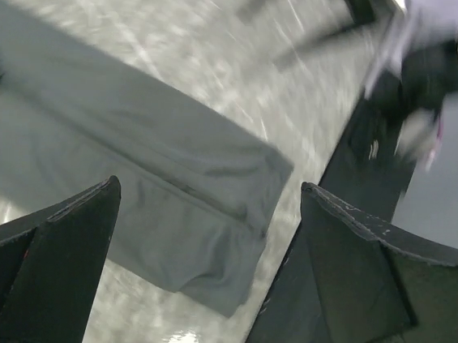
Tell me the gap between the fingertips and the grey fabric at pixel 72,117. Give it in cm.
30.3
